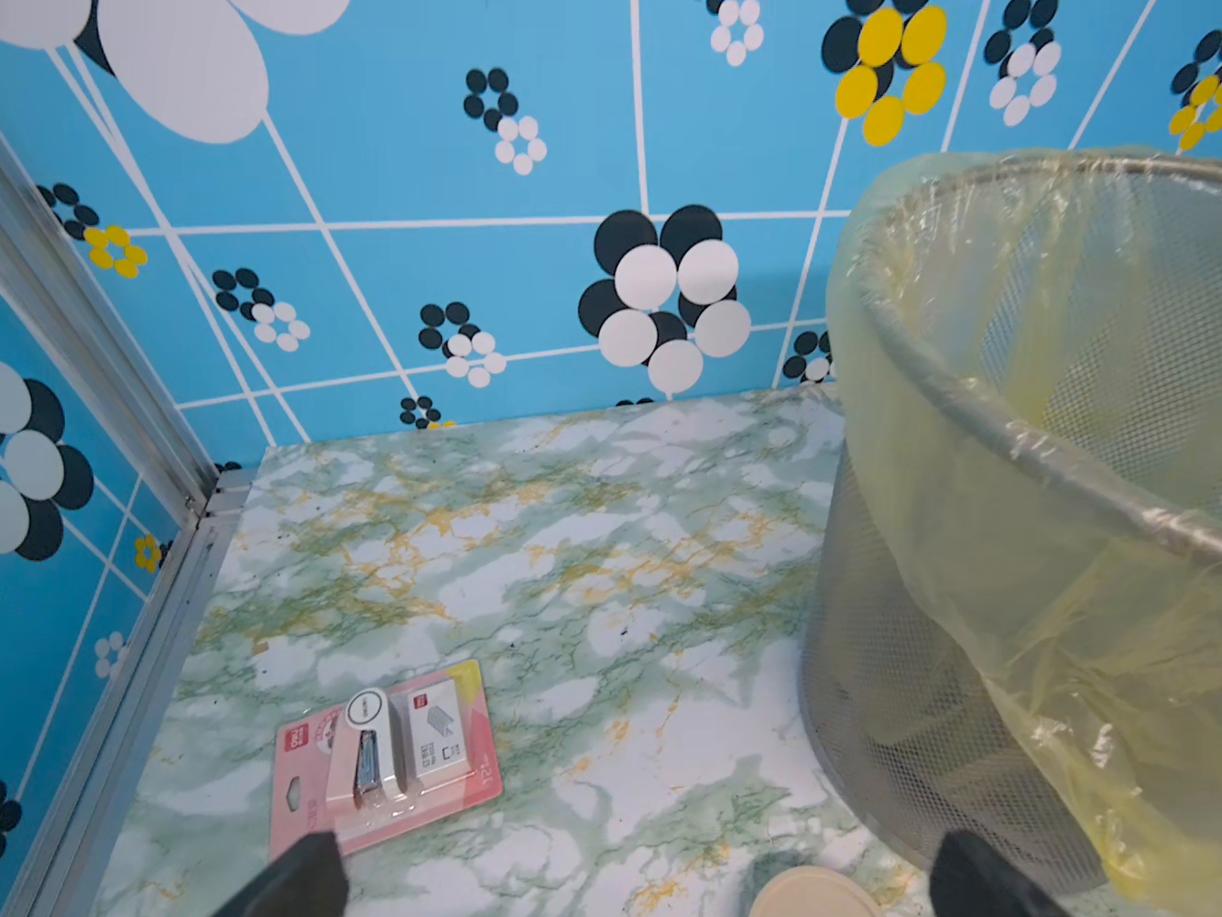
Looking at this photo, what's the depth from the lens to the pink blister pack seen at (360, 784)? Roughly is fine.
approx. 36 centimetres
